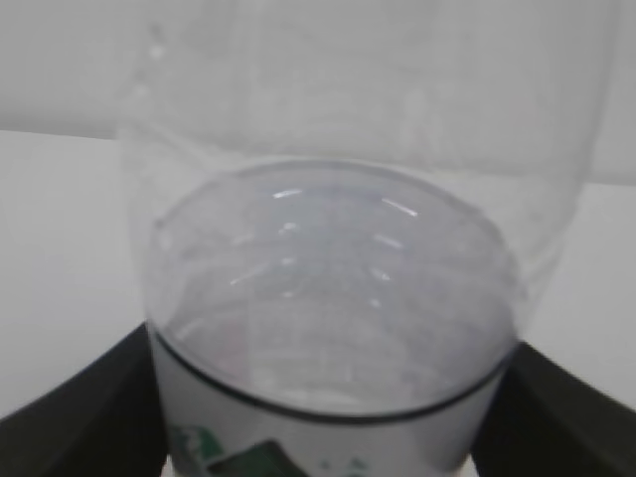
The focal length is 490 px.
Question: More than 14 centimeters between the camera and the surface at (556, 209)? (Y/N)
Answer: Y

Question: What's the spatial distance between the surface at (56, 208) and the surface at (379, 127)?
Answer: 22.5 centimeters

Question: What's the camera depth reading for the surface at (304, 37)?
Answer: 33.5 centimeters

